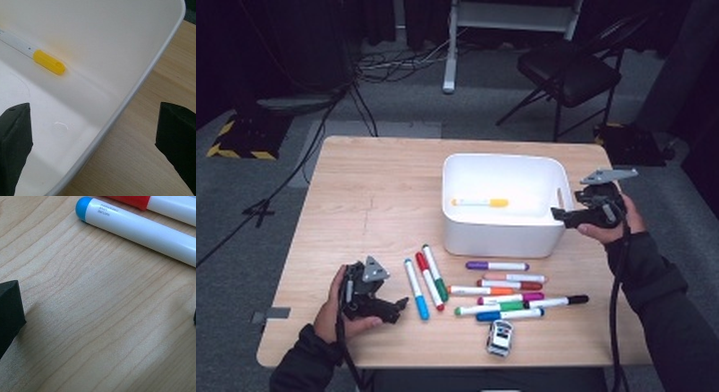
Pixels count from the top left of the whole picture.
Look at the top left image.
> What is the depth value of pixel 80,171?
0.208 m
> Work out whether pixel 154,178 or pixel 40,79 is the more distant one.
pixel 40,79
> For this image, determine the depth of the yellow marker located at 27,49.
0.266 m
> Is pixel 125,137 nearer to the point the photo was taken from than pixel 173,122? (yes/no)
no
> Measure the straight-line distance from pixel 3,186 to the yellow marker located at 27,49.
0.233 m
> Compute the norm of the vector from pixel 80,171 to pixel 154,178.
0.081 m
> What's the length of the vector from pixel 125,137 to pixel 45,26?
0.179 m
